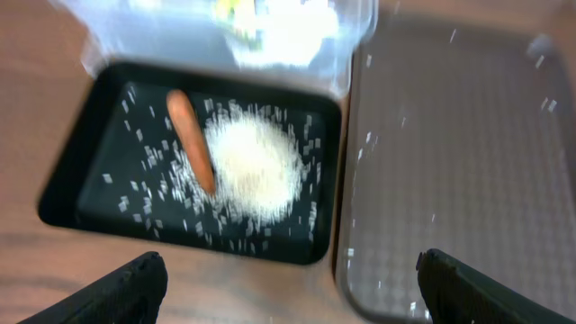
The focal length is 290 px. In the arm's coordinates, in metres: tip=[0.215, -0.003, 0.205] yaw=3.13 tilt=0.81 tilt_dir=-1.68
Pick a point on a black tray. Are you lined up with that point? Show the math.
Black tray: pixel (104, 148)
Spot straight below the gripper: (266, 266)
Offset right in the image ≈ -0.183 m
Offset up in the image ≈ 0.121 m
Image right, in the arm's axes = (cos(yaw), sin(yaw)) = (cos(3.13), sin(3.13)) = (-1.000, 0.012)
Image up, in the arm's axes = (-sin(yaw), cos(yaw)) = (-0.012, -1.000)
Move = offset right × image right + offset up × image up = -0.183 × (-1.000, 0.012) + 0.121 × (-0.012, -1.000) = (0.182, -0.123) m
New position = tip + move = (0.215, -0.003) + (0.182, -0.123) = (0.397, -0.126) m
Distance to move = √(0.182² + (-0.123)²) = 0.220 m
Lined up (within 0.02 m)? 0.220 ≥ 0.02, so no
